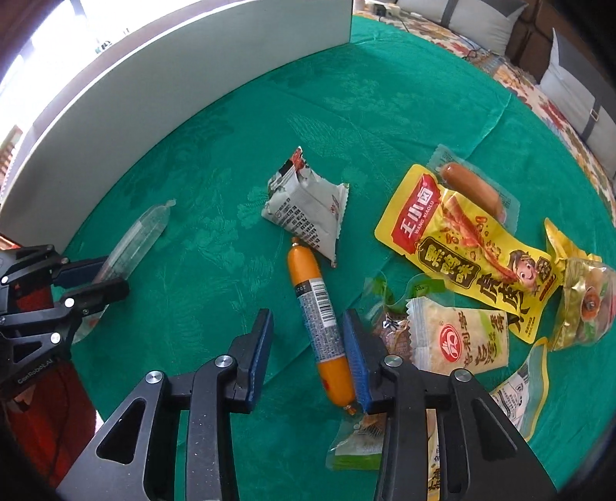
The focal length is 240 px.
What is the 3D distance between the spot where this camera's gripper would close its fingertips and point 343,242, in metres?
0.048

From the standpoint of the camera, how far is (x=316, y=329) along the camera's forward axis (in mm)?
105

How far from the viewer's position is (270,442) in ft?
0.310

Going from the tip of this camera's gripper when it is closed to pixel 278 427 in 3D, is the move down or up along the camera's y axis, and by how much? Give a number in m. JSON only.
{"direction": "down", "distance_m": 0.053}

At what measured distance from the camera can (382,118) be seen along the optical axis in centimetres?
16.6

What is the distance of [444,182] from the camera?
0.131 metres

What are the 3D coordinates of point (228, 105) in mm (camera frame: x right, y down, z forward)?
(-70, -140, 180)

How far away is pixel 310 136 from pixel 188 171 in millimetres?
95

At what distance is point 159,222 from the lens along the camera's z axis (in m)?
0.137

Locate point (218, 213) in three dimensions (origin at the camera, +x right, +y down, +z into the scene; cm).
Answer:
(-5.4, -2.6, 14.0)

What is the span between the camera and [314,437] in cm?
9.5

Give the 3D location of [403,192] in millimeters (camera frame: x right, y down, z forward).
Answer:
(59, -37, 129)

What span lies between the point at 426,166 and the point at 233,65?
204 millimetres

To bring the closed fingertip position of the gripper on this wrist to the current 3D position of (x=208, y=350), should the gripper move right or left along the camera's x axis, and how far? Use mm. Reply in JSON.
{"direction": "left", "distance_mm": 53}

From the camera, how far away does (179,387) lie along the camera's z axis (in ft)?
0.219

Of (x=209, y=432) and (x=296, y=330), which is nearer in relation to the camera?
(x=209, y=432)

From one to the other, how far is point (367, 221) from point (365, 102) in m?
0.123

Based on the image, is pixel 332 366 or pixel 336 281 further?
pixel 336 281

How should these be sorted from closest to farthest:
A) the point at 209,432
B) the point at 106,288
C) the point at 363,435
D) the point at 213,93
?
the point at 209,432
the point at 363,435
the point at 106,288
the point at 213,93

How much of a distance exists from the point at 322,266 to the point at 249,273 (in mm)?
40

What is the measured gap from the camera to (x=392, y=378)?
0.068 m

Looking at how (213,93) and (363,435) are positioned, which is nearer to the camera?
(363,435)

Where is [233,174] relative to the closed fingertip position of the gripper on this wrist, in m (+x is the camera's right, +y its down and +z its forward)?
(-0.049, -0.092, 0.021)

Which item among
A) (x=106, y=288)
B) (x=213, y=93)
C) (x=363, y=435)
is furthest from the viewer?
(x=213, y=93)

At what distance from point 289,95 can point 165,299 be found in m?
0.194

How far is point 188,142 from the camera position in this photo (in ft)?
0.544

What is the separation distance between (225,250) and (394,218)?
9.9 centimetres
